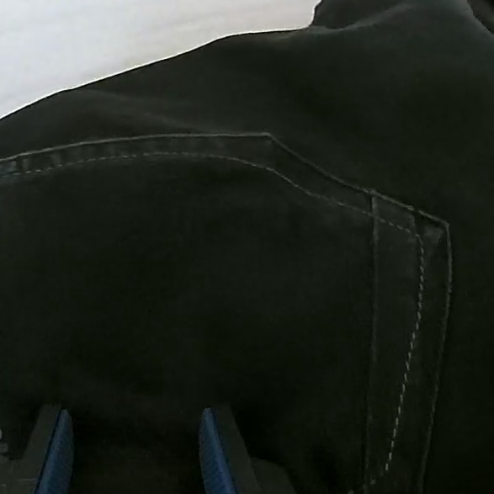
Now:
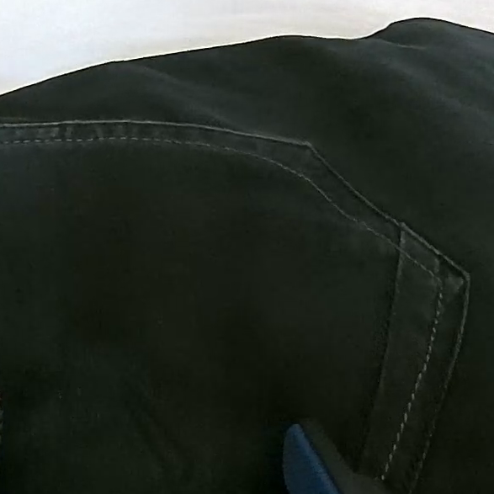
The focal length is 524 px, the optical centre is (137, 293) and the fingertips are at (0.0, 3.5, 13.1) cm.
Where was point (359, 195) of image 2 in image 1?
[325, 172]
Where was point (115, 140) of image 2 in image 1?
[73, 164]
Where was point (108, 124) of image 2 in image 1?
[64, 150]
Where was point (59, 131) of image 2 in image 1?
[16, 165]
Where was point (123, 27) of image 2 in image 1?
[67, 59]
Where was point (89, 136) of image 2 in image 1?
[46, 165]
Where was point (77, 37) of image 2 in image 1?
[23, 76]
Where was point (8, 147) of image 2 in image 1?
out of view
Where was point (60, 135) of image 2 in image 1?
[18, 168]
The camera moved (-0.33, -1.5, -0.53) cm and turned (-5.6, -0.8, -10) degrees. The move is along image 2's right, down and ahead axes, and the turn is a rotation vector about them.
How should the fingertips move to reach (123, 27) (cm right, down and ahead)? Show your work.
Same point in image 1: (67, 59)
Lens distortion: too large to triangulate
Depth ~ 26.7 cm
Right of the camera ~ -0.8 cm
Down from the camera ~ -14.9 cm
From the fingertips = (right, down, depth) - fingertips = (-0.8, -14.9, 26.7) - (0.0, 3.5, 13.1) = (-0.8, -18.4, 13.6) cm
Would the fingertips close on that exact spot? no
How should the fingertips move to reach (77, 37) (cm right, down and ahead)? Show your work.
Same point in image 1: (23, 76)
Lens distortion: too large to triangulate
Depth ~ 26.3 cm
Right of the camera ~ -3.3 cm
Down from the camera ~ -14.1 cm
From the fingertips = (right, down, depth) - fingertips = (-3.3, -14.1, 26.3) - (0.0, 3.5, 13.1) = (-3.3, -17.6, 13.2) cm
Would the fingertips close on that exact spot? no
